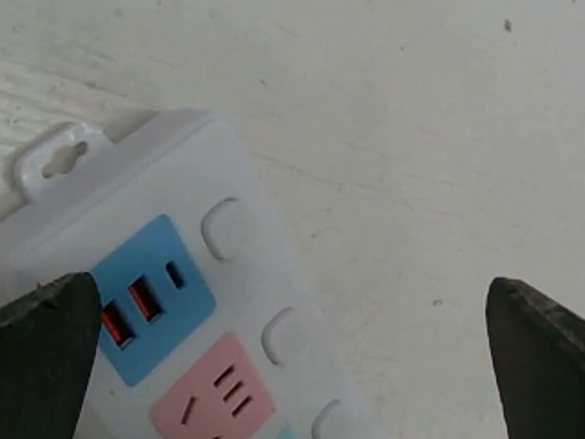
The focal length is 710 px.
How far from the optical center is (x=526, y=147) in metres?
0.371

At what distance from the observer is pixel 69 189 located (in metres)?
0.190

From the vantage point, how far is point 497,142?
0.350 metres

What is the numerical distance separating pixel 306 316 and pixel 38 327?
0.117 meters

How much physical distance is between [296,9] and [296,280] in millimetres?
98

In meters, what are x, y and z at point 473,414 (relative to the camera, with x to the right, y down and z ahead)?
(0.092, 0.099, 0.357)

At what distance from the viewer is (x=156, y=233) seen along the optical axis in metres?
0.187

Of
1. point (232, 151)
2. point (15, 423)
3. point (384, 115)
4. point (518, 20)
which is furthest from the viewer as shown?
point (518, 20)

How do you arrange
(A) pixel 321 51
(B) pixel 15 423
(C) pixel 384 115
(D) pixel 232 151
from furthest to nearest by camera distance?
1. (C) pixel 384 115
2. (A) pixel 321 51
3. (D) pixel 232 151
4. (B) pixel 15 423

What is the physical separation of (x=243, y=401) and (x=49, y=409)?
0.094 metres

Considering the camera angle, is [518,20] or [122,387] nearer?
[122,387]

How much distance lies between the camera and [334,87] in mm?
270

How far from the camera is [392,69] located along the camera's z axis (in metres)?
0.292

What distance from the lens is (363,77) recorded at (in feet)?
0.918

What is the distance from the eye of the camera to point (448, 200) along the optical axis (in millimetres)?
326

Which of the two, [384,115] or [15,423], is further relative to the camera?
[384,115]

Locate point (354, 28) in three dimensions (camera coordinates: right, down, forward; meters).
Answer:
(0.024, -0.074, 0.274)

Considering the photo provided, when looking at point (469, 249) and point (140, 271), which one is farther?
point (469, 249)

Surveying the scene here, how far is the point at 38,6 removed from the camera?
191 millimetres

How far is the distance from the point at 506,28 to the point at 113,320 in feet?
0.836

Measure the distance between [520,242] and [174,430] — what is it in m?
0.240

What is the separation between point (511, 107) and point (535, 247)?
0.081 meters

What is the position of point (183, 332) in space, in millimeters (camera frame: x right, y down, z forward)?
(-30, 31, 196)
